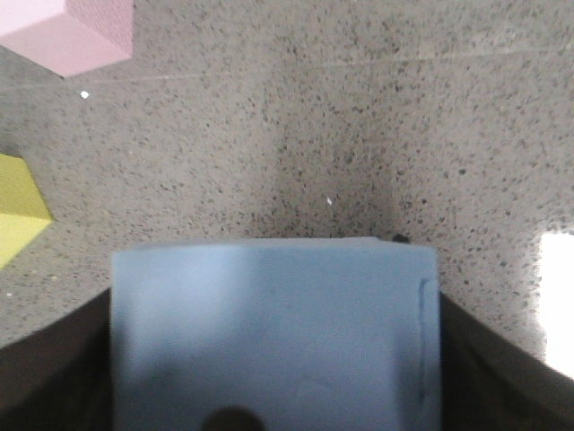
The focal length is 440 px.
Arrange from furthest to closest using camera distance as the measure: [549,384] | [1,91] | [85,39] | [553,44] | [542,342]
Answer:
[1,91]
[85,39]
[553,44]
[542,342]
[549,384]

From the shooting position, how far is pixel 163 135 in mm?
288

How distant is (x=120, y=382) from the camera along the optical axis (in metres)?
0.080

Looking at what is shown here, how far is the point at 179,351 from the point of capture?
0.079 metres

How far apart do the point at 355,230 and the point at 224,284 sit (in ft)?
0.520

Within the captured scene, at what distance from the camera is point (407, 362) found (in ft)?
0.262

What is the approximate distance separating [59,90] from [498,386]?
34.9 cm

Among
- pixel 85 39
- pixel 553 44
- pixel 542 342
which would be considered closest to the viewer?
pixel 542 342

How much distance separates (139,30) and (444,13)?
205mm

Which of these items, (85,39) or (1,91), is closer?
(85,39)

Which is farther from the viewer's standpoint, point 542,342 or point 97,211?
point 97,211

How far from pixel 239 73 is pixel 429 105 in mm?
118

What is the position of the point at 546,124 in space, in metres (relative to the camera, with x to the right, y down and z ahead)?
(0.121, -0.033, 0.208)

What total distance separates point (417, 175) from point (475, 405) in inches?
6.24

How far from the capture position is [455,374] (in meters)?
0.082

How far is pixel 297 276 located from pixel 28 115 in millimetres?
336

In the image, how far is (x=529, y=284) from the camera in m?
0.198

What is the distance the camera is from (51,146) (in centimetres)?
32.3

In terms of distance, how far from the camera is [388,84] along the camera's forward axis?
0.239 metres

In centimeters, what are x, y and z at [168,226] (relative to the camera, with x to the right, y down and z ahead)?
(-7.4, 1.9, 27.4)

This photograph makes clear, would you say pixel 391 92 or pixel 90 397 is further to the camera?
pixel 391 92

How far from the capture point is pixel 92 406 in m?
0.080

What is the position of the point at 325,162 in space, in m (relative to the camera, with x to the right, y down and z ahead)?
(0.021, -0.018, 0.244)
